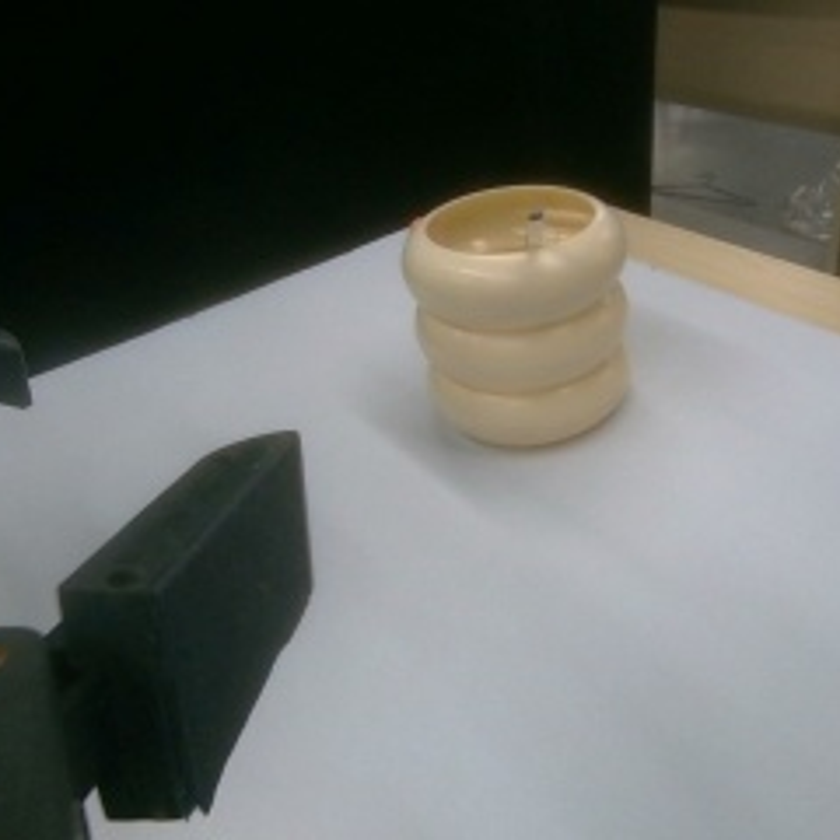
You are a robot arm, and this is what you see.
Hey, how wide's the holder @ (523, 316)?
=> 95 millimeters
